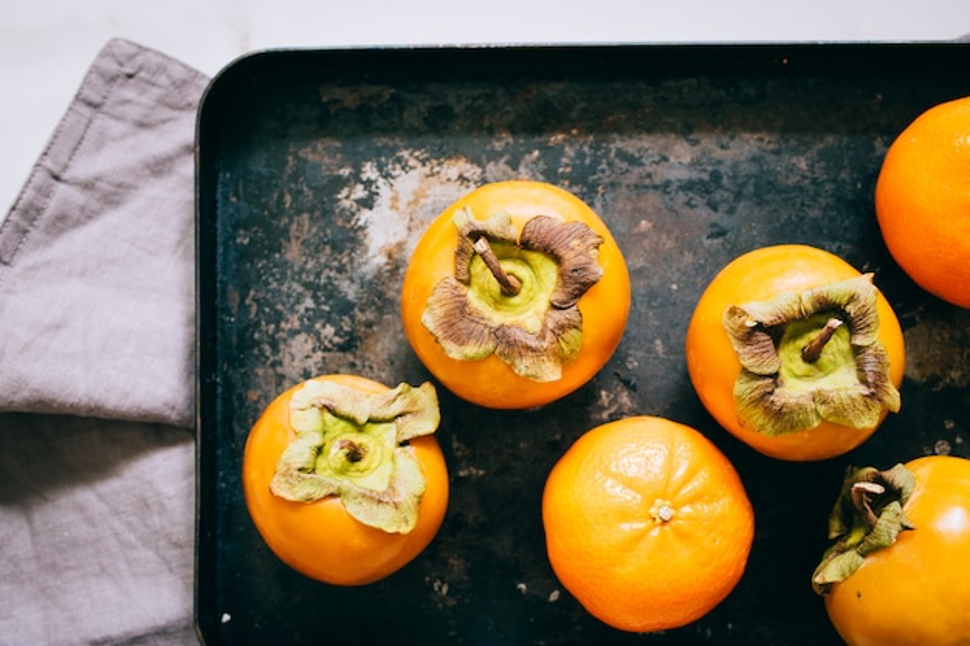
> How far apart, point to point, are the spot at (28, 493) and the persimmon @ (515, 295)? (in cm)
20.0
> Find the distance between the persimmon stem @ (496, 267) and the tangerine @ (646, 524). (in cm)
9.1
> Depth of the tangerine @ (646, 524) from the viewer? (in cm)
42.2
> Which object lies further away from the lens, the spot at (28, 493) or the persimmon stem @ (496, 267)?
spot at (28, 493)
> Could you check which is nearer to the camera, the spot at (115, 16) or the spot at (787, 315)?
spot at (787, 315)
